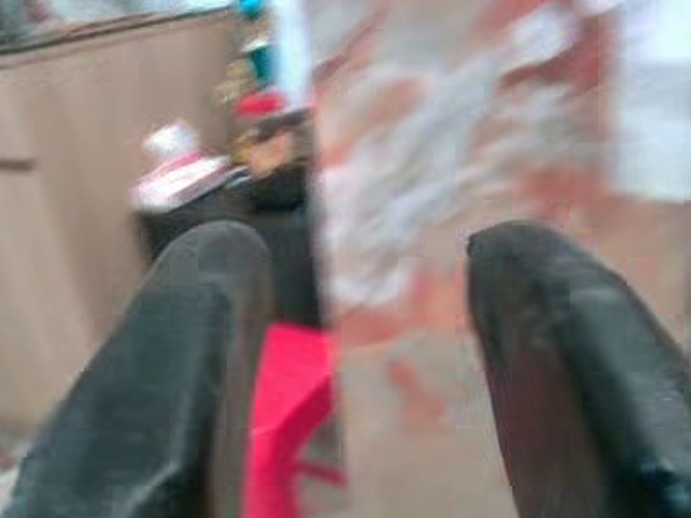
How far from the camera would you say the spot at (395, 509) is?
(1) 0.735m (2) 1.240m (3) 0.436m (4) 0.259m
3
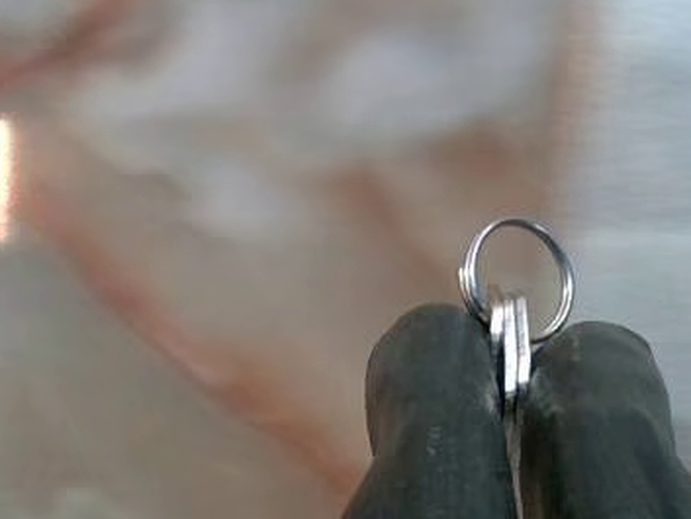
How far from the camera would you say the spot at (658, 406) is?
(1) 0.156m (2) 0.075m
2
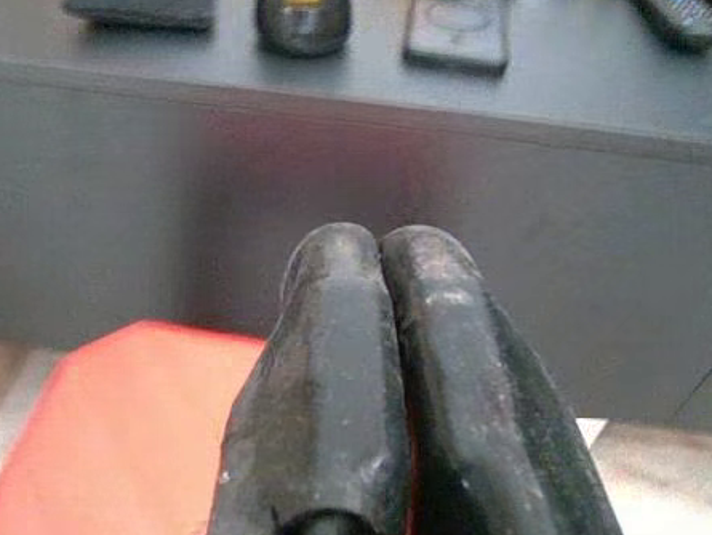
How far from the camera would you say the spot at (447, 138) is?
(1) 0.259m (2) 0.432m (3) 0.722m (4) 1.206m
2
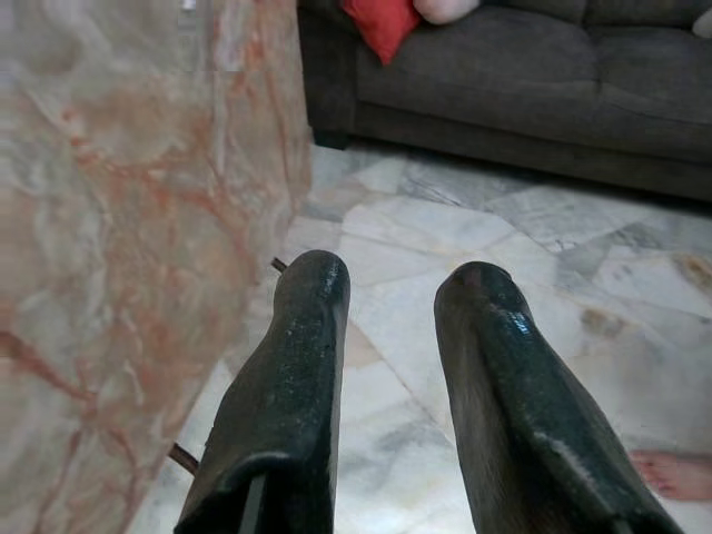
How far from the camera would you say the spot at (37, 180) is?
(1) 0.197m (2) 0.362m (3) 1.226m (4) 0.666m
2
